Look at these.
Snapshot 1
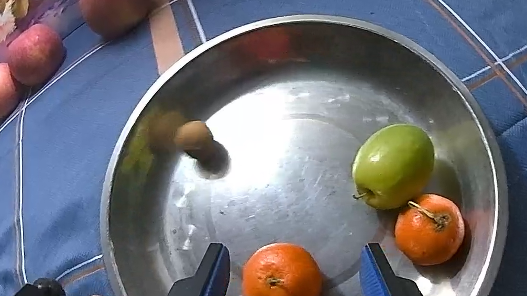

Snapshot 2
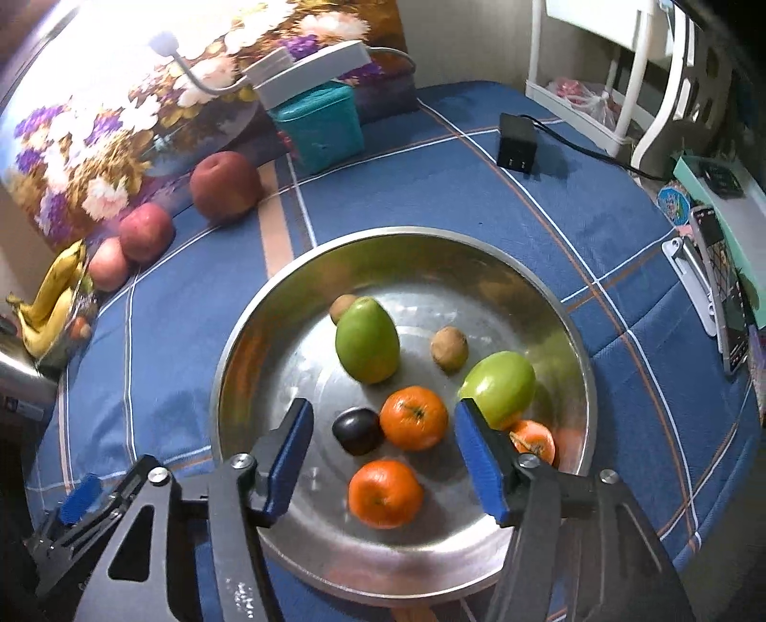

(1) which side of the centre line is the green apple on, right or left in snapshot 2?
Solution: right
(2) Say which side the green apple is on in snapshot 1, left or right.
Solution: right
